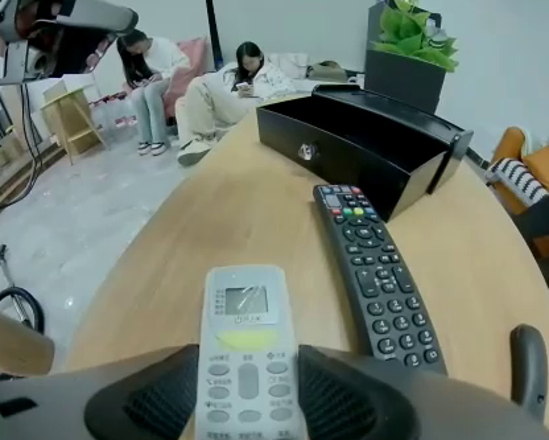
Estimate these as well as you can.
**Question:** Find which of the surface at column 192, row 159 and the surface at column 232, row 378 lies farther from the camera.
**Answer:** The surface at column 192, row 159

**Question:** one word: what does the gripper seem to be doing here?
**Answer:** Grasping

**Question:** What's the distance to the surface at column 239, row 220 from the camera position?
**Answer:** 19.2 centimeters

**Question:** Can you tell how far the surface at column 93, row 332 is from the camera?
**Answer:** 9.9 centimeters

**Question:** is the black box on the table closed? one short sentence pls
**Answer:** No, the black box is open.

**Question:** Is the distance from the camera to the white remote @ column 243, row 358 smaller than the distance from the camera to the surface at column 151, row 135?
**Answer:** Yes

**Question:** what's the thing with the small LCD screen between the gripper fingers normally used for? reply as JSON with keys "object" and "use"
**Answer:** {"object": "white remote control", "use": "controlling an appliance such as an air conditioner from a distance"}

